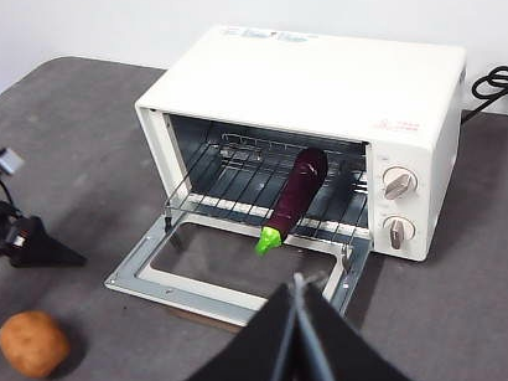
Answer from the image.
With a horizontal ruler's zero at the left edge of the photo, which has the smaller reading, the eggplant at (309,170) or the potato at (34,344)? the potato
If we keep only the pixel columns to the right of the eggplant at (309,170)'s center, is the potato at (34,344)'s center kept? no
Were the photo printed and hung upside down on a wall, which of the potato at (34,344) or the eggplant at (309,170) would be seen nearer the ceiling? the potato
